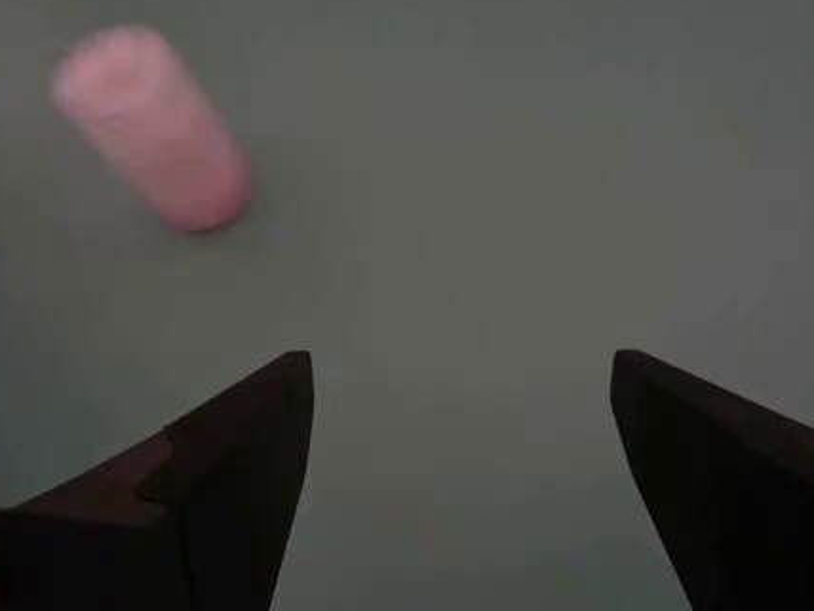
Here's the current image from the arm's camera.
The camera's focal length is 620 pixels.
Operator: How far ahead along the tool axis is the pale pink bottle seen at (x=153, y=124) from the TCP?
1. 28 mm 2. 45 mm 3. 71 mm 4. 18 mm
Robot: 3
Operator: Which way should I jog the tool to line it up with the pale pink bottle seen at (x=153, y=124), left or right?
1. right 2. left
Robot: 2
